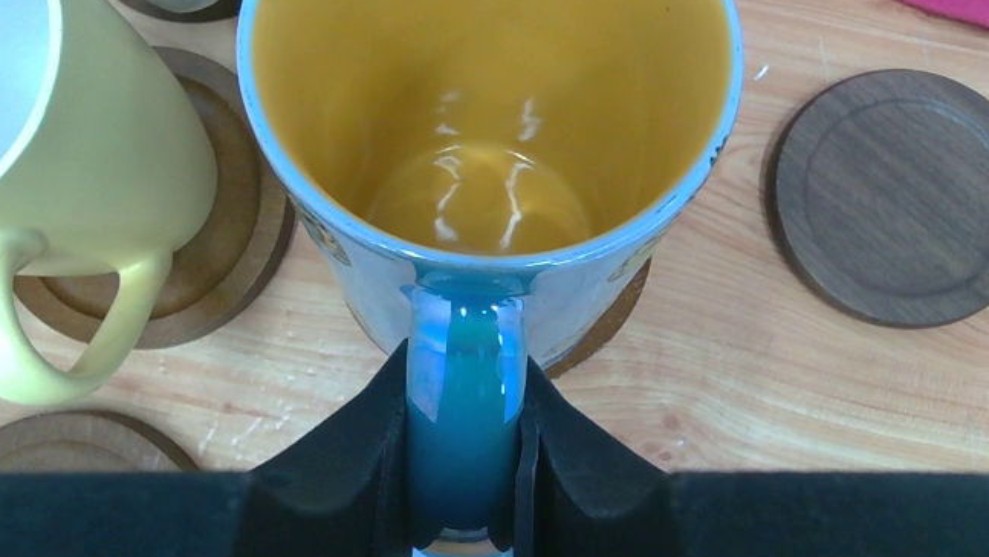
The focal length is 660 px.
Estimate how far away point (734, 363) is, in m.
0.224
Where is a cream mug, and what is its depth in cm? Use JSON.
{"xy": [16, 159], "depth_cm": 13.0}
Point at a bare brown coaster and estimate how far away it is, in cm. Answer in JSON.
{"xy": [64, 441], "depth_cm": 22.3}
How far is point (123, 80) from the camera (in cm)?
15.7
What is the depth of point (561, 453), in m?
0.087
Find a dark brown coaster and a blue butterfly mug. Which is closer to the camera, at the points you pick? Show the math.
Dark brown coaster: at (907, 198), depth ≈ 22.2 cm
Blue butterfly mug: at (492, 48), depth ≈ 16.4 cm
Depths: 16.4 < 22.2
Closer to the camera: blue butterfly mug
